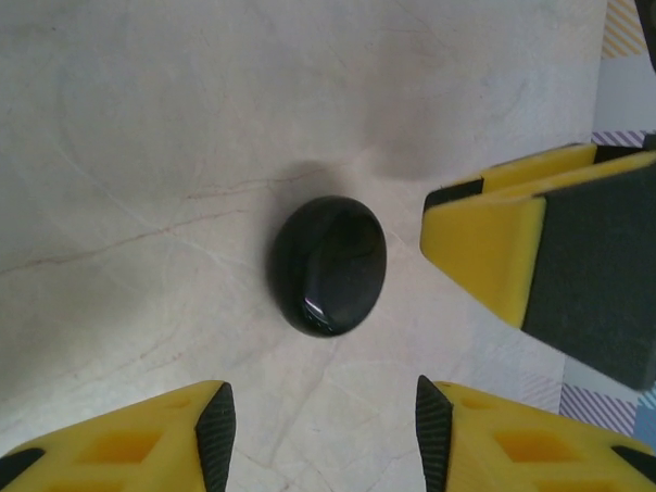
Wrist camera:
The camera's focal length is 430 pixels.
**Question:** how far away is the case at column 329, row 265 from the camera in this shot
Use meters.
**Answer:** Roughly 0.137 meters from the viewpoint.

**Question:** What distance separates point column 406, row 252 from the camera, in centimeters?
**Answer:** 20.9 centimeters or so.

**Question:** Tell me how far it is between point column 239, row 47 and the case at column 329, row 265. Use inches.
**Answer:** Approximately 2.8 inches.

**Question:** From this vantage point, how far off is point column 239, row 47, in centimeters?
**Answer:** Roughly 12.3 centimeters from the viewpoint.

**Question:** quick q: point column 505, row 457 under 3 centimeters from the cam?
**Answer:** No.

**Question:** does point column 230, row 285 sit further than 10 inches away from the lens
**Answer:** No.

